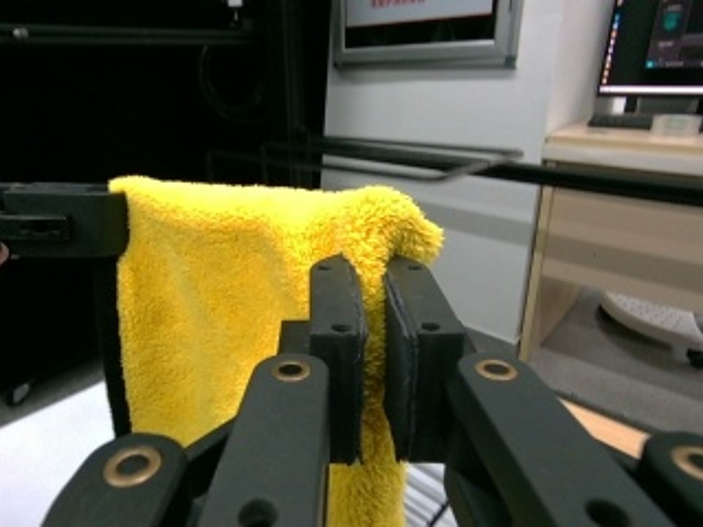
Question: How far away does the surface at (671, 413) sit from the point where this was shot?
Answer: Maybe 137.8 cm.

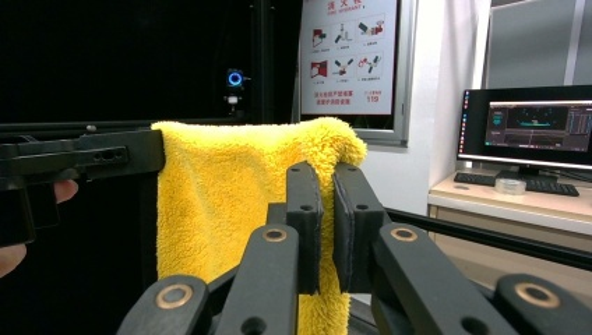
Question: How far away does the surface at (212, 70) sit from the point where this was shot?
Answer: Maybe 133.6 cm.

